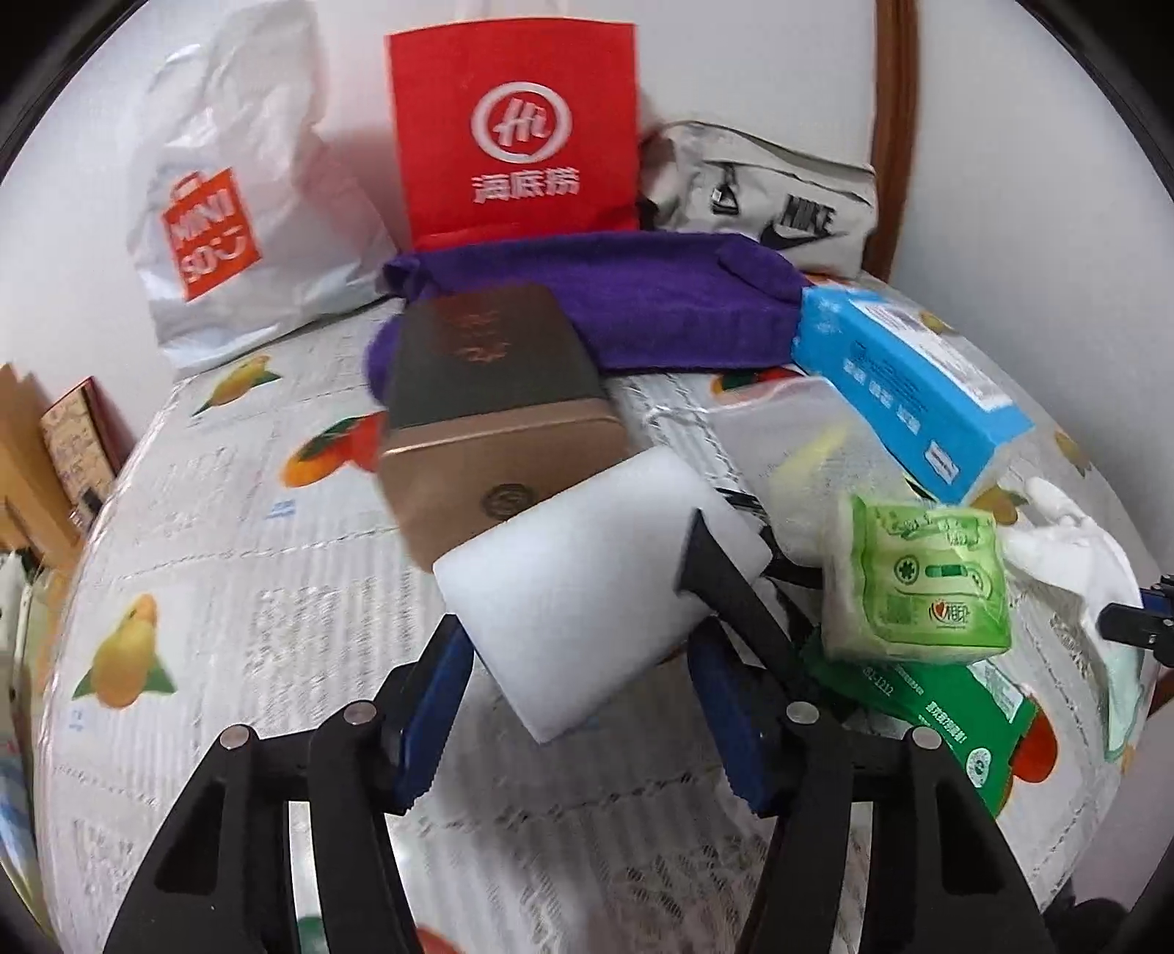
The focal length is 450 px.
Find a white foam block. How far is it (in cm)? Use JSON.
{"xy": [564, 601], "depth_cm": 10.2}
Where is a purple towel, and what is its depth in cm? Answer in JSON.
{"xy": [723, 289], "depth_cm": 36.2}
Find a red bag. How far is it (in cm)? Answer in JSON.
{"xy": [519, 130], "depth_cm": 29.6}
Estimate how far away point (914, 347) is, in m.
0.194
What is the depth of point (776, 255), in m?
0.360
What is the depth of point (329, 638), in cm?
14.5
